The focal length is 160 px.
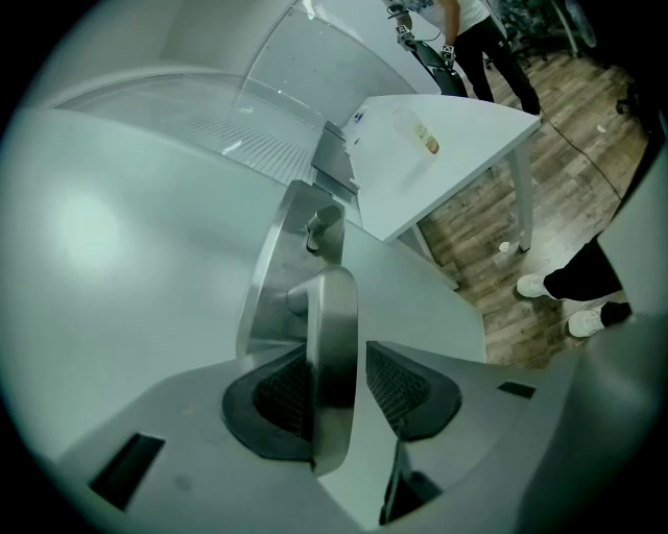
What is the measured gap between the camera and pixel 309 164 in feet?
2.138

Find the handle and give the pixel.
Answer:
[331, 334]

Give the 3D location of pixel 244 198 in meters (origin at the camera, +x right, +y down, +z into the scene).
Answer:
(-0.221, -0.161, 0.330)

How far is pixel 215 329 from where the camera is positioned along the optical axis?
0.624 ft

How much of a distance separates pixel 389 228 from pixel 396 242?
0.261 feet

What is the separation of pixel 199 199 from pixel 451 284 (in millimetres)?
1079

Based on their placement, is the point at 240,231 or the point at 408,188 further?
the point at 408,188

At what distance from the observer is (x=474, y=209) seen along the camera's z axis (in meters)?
0.848

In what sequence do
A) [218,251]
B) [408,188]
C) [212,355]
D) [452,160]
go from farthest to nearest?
[408,188] → [452,160] → [218,251] → [212,355]

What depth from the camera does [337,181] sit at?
58.1 centimetres

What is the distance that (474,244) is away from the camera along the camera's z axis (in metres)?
0.805

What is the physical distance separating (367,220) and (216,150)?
55.1 centimetres

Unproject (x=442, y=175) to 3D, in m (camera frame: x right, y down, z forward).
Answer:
(0.276, -0.237, 0.336)

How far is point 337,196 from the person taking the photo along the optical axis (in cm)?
62.5

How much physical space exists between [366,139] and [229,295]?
113.6cm

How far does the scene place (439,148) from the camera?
0.358 meters

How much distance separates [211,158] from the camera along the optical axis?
318 mm
